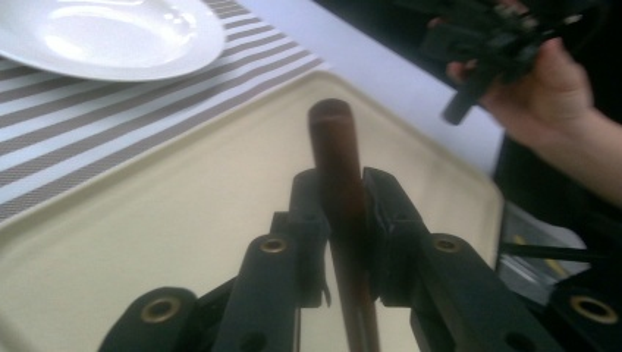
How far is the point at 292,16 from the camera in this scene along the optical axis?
0.509 metres

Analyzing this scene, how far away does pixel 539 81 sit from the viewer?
26.9 centimetres

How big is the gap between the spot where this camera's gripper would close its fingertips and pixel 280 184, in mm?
159

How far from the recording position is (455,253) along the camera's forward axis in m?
0.063

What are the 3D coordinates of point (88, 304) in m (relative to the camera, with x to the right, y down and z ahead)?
(-0.117, 0.067, 0.166)

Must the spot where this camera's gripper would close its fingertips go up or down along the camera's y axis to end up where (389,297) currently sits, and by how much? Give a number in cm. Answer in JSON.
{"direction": "down", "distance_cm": 2.1}

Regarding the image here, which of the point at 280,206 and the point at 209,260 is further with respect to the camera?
the point at 280,206

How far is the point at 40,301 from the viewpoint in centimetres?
16.0

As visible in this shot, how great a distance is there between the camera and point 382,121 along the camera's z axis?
1.285 ft

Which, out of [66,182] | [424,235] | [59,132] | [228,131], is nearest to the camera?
[424,235]

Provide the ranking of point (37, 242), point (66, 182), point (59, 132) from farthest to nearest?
point (59, 132) > point (66, 182) > point (37, 242)

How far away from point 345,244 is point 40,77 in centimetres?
29.4

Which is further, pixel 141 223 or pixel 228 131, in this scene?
pixel 228 131

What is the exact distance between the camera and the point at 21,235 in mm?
171

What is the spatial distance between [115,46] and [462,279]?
0.352m

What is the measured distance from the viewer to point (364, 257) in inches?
3.39

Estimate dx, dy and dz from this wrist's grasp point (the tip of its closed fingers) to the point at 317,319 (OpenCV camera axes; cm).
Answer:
(-0.5, 8.5, 9.3)

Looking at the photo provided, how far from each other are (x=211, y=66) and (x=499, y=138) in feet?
1.400

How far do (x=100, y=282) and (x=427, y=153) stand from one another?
0.339 m

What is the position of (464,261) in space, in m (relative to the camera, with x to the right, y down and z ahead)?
(0.029, 0.016, 0.061)

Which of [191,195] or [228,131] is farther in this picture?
[228,131]

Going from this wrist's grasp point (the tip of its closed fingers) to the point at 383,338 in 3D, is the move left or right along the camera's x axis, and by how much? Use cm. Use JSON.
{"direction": "right", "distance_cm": 4.0}

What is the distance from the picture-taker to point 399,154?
1.180 ft

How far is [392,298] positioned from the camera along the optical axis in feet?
0.245

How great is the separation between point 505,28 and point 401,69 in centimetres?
27.5

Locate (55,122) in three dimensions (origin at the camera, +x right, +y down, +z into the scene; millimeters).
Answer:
(-186, -39, 229)

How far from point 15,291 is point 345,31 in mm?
540
